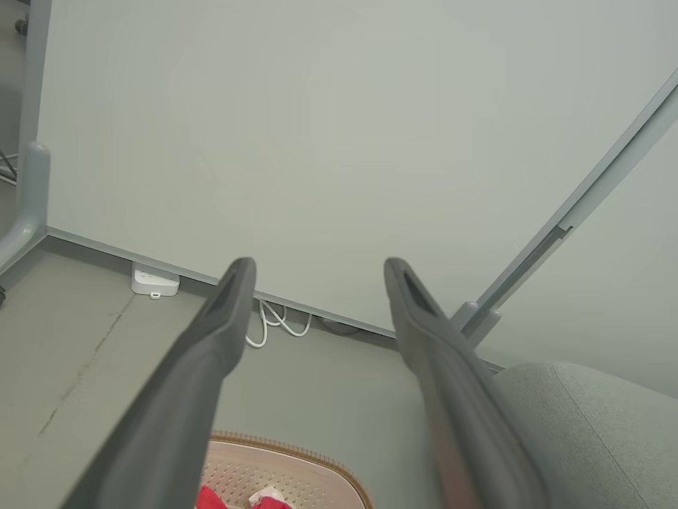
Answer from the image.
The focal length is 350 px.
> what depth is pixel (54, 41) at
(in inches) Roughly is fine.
Somewhere near 19 in.
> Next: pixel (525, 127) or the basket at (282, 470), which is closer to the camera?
Looks like the basket at (282, 470).
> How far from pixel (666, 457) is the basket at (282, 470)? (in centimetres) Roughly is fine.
They're about 51 cm apart.
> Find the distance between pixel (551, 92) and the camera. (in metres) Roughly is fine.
About 0.59 m.
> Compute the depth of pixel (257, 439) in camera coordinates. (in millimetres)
That's 435 mm.
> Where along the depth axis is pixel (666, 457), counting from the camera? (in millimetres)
It's 449 mm away.
